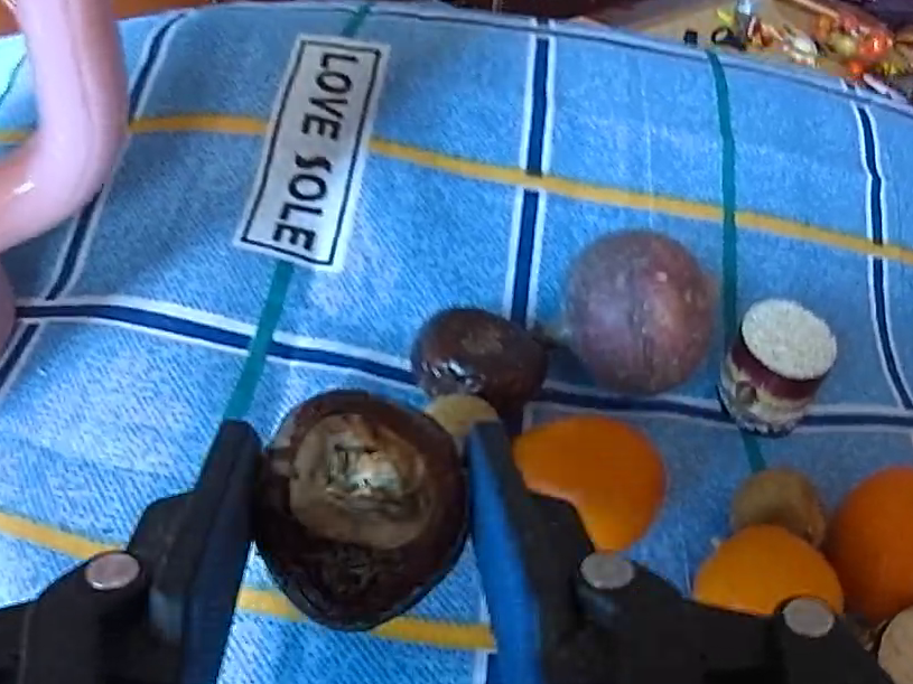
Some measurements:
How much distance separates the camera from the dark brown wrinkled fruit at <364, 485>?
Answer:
10.3 centimeters
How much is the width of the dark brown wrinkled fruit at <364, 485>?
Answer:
3.5 centimeters
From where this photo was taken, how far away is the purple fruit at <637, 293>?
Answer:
17.6 centimeters
